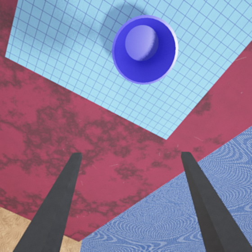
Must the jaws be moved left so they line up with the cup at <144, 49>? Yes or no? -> No.
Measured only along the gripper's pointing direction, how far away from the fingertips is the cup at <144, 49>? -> Looks like 26.0 cm.
